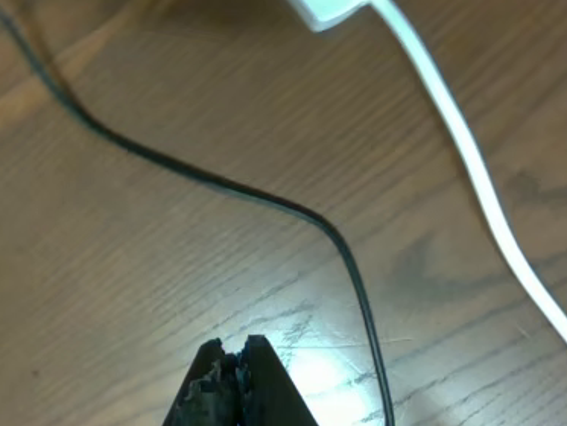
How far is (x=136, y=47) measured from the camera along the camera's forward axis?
26.1cm

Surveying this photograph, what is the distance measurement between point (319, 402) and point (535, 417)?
0.117 metres

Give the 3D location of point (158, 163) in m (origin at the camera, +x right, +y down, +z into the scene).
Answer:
(-0.069, -0.027, 0.268)

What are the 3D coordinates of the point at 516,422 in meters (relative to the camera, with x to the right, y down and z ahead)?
(0.127, 0.115, 0.291)

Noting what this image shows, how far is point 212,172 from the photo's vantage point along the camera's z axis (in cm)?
27.0

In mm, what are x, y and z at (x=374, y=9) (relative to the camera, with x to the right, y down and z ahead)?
(47, -105, 262)

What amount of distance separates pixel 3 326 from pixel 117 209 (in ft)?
0.336

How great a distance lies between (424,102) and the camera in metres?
0.268

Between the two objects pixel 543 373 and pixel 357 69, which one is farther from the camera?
pixel 543 373

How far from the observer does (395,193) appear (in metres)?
0.274

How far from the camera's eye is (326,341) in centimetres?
28.3

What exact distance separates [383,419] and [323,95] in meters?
0.184

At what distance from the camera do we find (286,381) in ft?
0.256

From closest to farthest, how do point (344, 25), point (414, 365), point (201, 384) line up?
point (201, 384) < point (344, 25) < point (414, 365)

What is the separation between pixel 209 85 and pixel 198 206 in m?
0.066

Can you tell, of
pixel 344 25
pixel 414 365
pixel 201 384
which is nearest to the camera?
pixel 201 384

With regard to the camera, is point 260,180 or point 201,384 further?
point 260,180

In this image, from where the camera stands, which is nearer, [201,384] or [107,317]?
[201,384]

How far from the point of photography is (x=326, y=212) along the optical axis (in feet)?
0.900

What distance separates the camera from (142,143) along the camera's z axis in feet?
0.878

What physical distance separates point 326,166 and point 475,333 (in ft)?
0.402

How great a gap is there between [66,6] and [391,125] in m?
0.189

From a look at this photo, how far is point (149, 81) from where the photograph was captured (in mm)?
264
